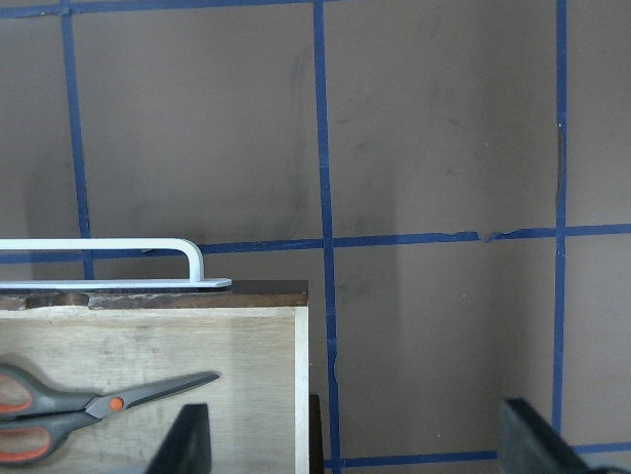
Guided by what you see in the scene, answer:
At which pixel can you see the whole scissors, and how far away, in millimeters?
[79,405], 367 millimeters

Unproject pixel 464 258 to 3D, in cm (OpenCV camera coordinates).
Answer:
(15.4, 2.2, 48.7)

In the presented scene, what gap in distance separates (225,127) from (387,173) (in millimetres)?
168

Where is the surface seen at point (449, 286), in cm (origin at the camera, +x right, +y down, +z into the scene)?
(13.9, 5.2, 49.1)

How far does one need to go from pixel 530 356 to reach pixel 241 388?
0.313 meters

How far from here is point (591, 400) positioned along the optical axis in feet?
1.666

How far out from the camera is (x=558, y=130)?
0.472 meters

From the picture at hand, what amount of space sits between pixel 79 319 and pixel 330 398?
10.35 inches

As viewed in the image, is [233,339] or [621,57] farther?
[621,57]

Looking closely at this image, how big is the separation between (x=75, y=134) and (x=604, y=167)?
53.3 centimetres

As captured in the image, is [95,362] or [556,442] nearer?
[556,442]

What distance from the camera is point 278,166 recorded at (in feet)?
1.556

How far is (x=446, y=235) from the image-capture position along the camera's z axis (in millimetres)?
484

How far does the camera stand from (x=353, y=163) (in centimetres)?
47.5

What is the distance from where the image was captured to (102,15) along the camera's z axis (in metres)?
0.455

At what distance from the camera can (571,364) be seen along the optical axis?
503mm

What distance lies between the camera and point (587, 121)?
1.546 ft
